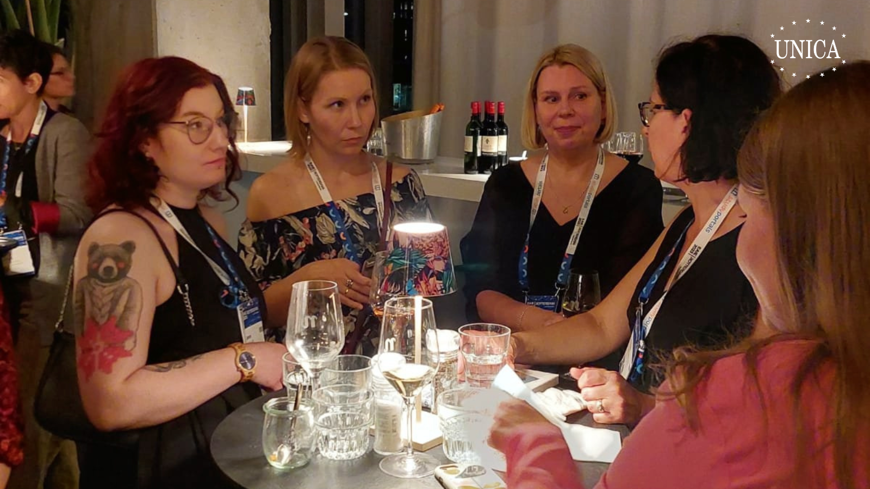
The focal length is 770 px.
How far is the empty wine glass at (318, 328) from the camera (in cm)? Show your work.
Edge pixels: (314, 280), (314, 390)
Actual span ~ 20.9 cm
Span in pixels = 390 - 280 = 110 px
Distance = focal length * actual span / span in pixels = 770 * 20.9 / 110 = 146.3 cm
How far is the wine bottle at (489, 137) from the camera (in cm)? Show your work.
Edge pixels: (488, 100), (487, 174)
Actual span ~ 32.3 cm
Span in pixels = sqrt((488 - 487)**2 + (174 - 100)**2) = 74 px
Distance = focal length * actual span / span in pixels = 770 * 32.3 / 74 = 336.1 cm
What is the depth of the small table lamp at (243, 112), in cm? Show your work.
Edge pixels: (245, 86), (245, 142)
Actual span ~ 30.4 cm
Span in pixels = 142 - 86 = 56 px
Distance = focal length * actual span / span in pixels = 770 * 30.4 / 56 = 418.0 cm
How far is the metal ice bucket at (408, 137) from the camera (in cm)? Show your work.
Edge pixels: (381, 128), (440, 128)
Actual span ~ 27.1 cm
Span in pixels = 440 - 381 = 59 px
Distance = focal length * actual span / span in pixels = 770 * 27.1 / 59 = 353.7 cm
